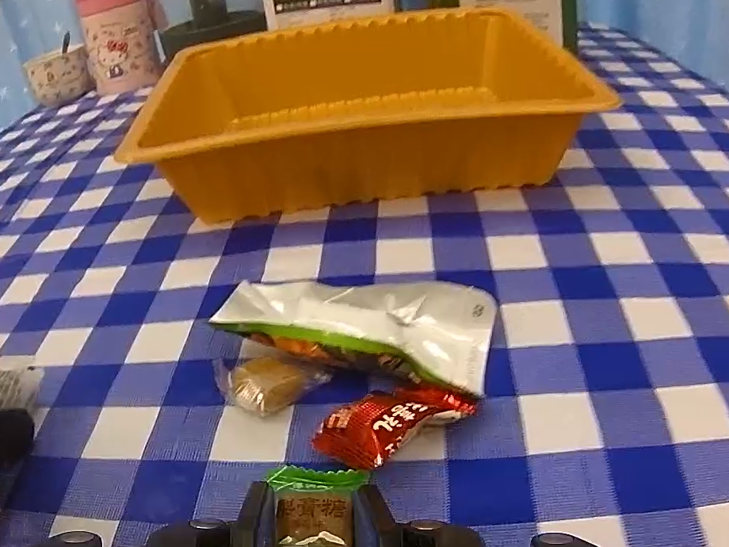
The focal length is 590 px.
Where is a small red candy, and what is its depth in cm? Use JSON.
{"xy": [364, 432], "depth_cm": 18.1}
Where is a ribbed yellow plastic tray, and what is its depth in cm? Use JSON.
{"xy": [272, 89], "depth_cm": 43.9}
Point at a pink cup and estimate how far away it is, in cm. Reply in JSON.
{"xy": [118, 32], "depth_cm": 59.8}
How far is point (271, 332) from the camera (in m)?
0.229
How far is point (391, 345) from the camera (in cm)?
21.2
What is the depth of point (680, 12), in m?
0.606
